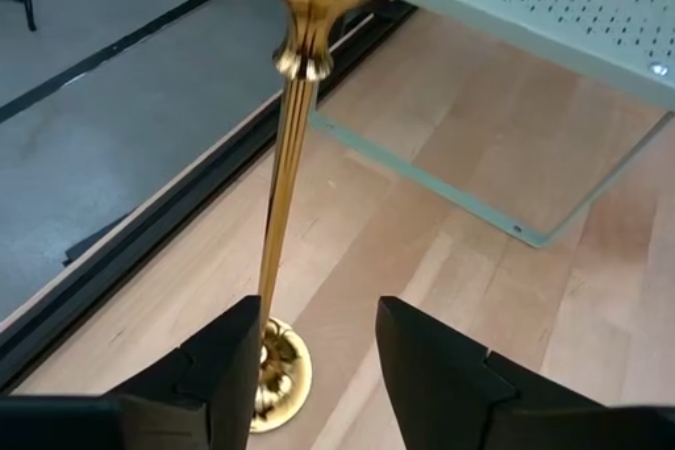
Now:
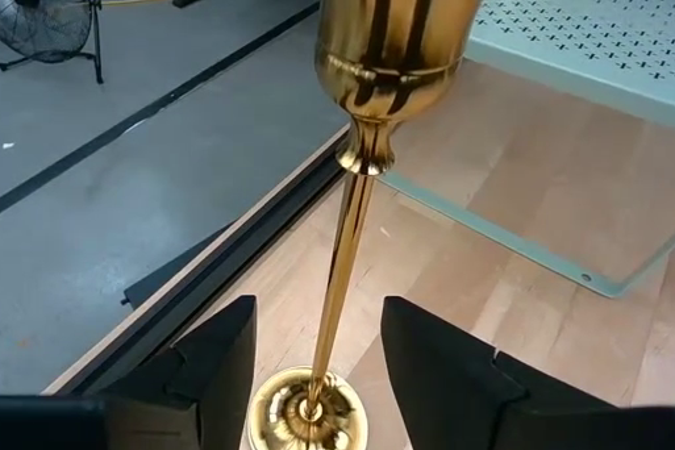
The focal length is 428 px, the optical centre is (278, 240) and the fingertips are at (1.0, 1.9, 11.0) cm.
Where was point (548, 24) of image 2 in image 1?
out of view
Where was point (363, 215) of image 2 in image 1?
[301, 137]
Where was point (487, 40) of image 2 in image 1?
out of view
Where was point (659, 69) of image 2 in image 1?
[592, 24]
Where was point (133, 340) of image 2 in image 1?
[61, 299]
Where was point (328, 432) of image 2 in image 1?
[272, 375]
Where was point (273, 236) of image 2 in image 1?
[218, 186]
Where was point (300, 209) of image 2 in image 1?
[247, 160]
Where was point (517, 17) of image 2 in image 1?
out of view
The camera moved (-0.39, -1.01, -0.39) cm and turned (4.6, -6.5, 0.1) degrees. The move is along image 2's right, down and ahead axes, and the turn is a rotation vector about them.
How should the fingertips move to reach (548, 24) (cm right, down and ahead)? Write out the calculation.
Match in image 1: out of view, so can't triangulate
Depth ≈ 26.1 cm
Right of the camera ≈ 16.7 cm
Down from the camera ≈ -13.4 cm
From the fingertips = (right, down, depth) - fingertips = (16.7, -13.4, 26.1) - (1.0, 1.9, 11.0) = (15.7, -15.3, 15.1) cm
Is that point where the fingertips would close? no
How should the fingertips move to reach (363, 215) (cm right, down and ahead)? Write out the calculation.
Match in image 1: (301, 137)
Lens distortion: small
With the camera's turn undone = (301, 137) rotated by (-4.6, 6.5, -0.1) degrees = (349, 172)
Shift in y = 172 - 215 = -43 px
Pixels from centre = 172 - 240 = -68 px
Depth = (focal length · move down - pixels from centre · move ahead) / shift = (428 · (-1.01) - (-68) · (-0.39)) / (-43) = (-432.28 - 26.52) / (-43) = -458.8 / (-43) = 10.7 cm
Right of the camera = (x - centre x) · depth / focal length = (363 - 278) · 10.7 / 428 = 2.1 cm
Down from the camera = (y - centre y) · depth / focal length = (215 - 240) · 10.7 / 428 = -0.6 cm
From the fingertips = (right, down, depth) - fingertips = (2.1, -0.6, 10.7) - (1.0, 1.9, 11.0) = (1.1, -2.5, -0.3) cm
Is that point where the fingertips would close? no
